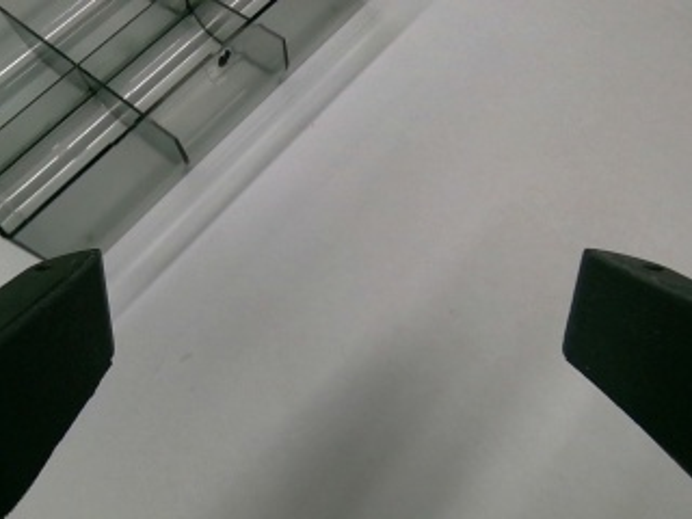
I need to know which is nearer the camera, the spot at (424, 76) or the spot at (76, 210).
Answer:
spot at (76, 210)
what depth is the spot at (308, 331) at
I need it in cm. No need to be exact. Number only.
Answer:
16
From where this photo was taken, how far away is the spot at (368, 158)? I need it in cm. No need to be exact. Number only.
Answer:
19
How far apart are the spot at (574, 478) and the spot at (424, 76) in real space, point to point? I need it in cm. No need to be exact. Number only.
Answer:
16
Range to the spot at (574, 478)? I need it in cm. No need to be exact. Number only.
Answer:
15
What's the camera's distance to the spot at (535, 213)? I need it in cm. No need to be exact. Number only.
Answer:
18
What distance is there between the spot at (76, 210) and the spot at (308, 331)? I need it in cm. No need to be exact. Number only.
Answer:
9
depth of the spot at (427, 318)
I need it in cm. No need to be exact. Number only.
Answer:
17
